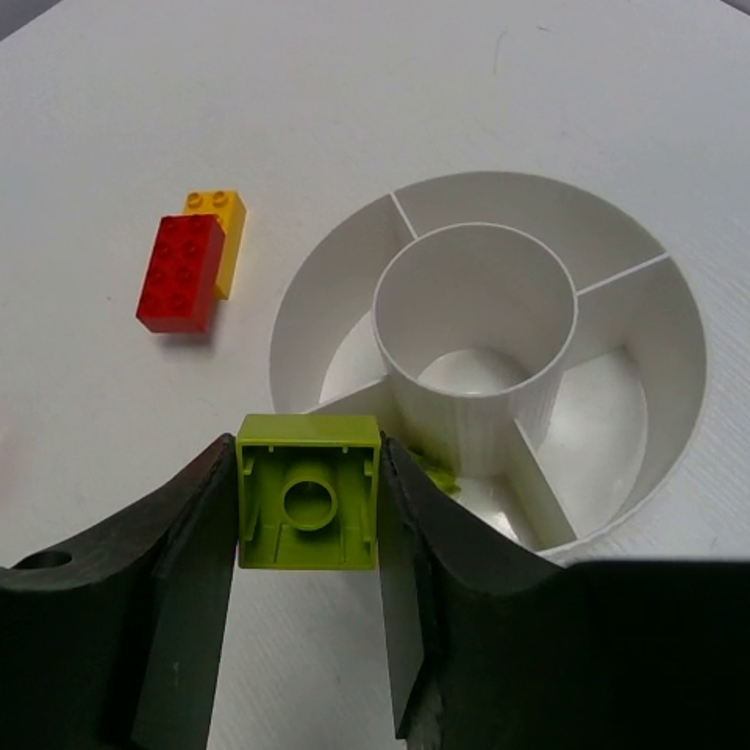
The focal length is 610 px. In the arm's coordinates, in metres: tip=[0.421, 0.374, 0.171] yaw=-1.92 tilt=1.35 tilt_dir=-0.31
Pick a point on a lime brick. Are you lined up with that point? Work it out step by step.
Lime brick: at (307, 467)
Going straight down, the gripper lands at: (310, 452)
Error right in the picture ≈ 0.001 m
Error up in the picture ≈ -0.007 m
Picture right, in the arm's axes = (cos(yaw), sin(yaw)) = (cos(-1.92), sin(-1.92)) = (-0.342, -0.940)
Picture up, in the arm's axes = (-sin(yaw), cos(yaw)) = (0.940, -0.342)
Move = error right × picture right + error up × picture up = 0.001 × (-0.342, -0.940) + (-0.007) × (0.940, -0.342) = (-0.007, 0.001) m
New position = tip + move = (0.421, 0.374) + (-0.007, 0.001) = (0.414, 0.375) m
Distance to move = √((-0.007)² + 0.001²) = 0.007 m
Lined up (within 0.02 m)? 0.007 < 0.02, so yes
